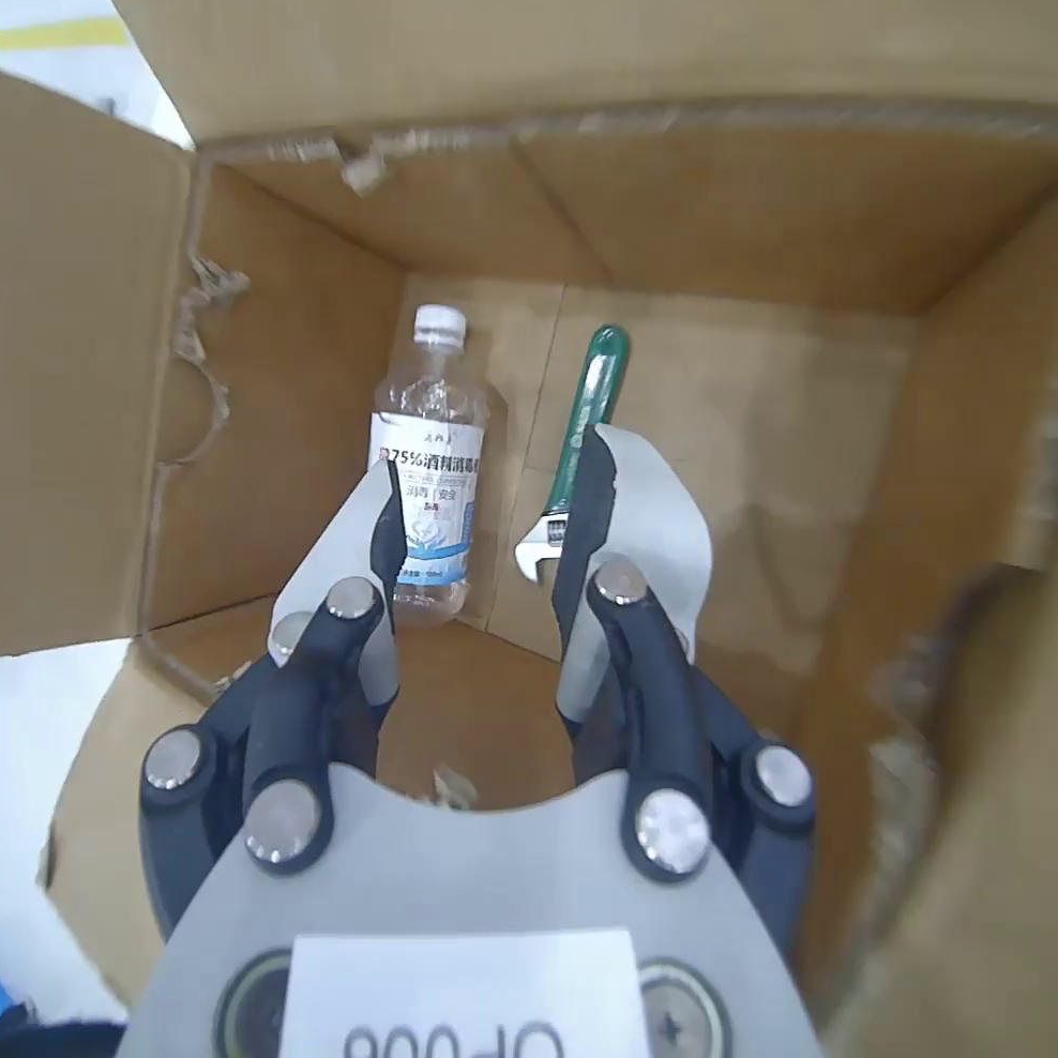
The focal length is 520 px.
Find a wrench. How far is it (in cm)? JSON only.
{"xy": [588, 386], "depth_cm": 28.6}
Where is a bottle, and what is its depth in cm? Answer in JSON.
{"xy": [428, 440], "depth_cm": 27.3}
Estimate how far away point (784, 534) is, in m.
0.249
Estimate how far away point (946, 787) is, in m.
0.106
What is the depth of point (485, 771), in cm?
20.5
